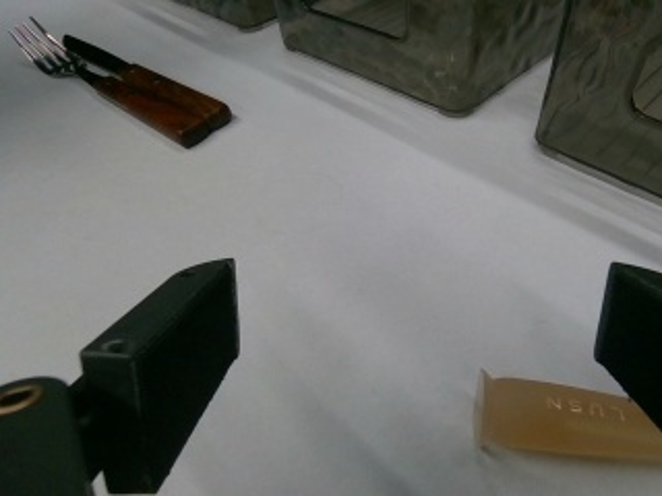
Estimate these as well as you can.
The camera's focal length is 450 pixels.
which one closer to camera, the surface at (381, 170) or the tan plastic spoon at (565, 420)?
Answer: the tan plastic spoon at (565, 420)
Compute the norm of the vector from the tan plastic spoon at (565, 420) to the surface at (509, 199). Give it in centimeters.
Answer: 10 centimeters
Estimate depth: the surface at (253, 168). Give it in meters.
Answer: 0.22 meters
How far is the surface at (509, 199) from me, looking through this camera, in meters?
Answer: 0.18 meters
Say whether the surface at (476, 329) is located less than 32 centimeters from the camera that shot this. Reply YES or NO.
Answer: YES
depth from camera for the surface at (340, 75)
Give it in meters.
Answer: 0.27 meters
